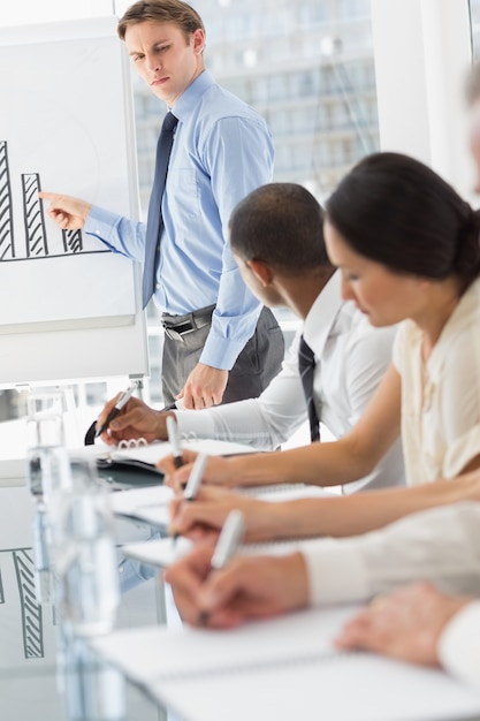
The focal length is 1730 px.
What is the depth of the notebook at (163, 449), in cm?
320.3
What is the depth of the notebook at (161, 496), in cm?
279.0
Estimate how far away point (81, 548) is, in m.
1.821
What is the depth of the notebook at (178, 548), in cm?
222.1
